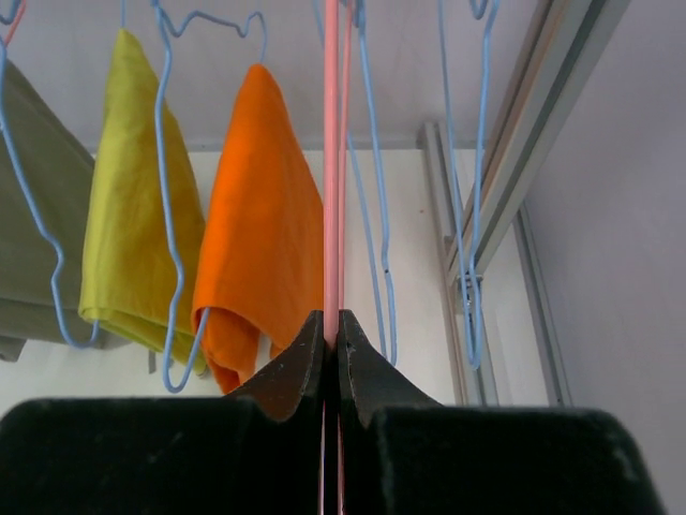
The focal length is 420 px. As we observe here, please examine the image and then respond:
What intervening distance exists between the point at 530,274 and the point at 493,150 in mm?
326

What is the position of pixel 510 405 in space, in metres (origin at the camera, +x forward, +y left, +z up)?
(0.538, -0.216, -0.185)

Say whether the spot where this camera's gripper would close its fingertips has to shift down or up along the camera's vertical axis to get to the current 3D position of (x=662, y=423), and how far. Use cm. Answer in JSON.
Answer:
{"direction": "down", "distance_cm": 13.3}

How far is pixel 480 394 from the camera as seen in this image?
1.683 feet

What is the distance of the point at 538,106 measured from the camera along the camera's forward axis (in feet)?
1.007

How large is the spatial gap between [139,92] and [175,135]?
6.2cm

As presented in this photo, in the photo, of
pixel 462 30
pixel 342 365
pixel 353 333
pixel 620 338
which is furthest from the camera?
pixel 462 30

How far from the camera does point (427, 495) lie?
1.16 inches

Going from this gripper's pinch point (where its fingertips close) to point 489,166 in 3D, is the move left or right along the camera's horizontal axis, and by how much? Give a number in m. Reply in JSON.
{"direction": "right", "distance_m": 0.141}

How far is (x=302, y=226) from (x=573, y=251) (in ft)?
1.196

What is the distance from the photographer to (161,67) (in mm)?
656

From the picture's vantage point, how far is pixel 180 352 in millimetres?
431

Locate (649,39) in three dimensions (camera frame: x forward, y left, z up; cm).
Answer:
(40.0, -29.5, 21.4)

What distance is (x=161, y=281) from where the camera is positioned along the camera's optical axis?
15.35 inches

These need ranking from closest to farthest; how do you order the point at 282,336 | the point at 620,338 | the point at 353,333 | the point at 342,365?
1. the point at 342,365
2. the point at 353,333
3. the point at 282,336
4. the point at 620,338

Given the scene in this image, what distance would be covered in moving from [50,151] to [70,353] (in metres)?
0.283

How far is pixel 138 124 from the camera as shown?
1.332 ft

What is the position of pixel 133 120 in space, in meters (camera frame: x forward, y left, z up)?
(0.403, 0.202, 0.136)

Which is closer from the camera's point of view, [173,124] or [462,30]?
[173,124]

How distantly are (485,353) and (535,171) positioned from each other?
0.260 m

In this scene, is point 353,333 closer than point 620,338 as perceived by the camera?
Yes

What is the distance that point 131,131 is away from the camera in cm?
39.7

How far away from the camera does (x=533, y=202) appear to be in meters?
0.672

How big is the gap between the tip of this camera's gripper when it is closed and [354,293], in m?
0.473

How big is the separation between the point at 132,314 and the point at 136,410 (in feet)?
1.165

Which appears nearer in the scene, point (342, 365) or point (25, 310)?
point (342, 365)

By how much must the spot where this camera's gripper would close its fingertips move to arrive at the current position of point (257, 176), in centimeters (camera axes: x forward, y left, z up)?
(22.8, 7.3, 9.6)
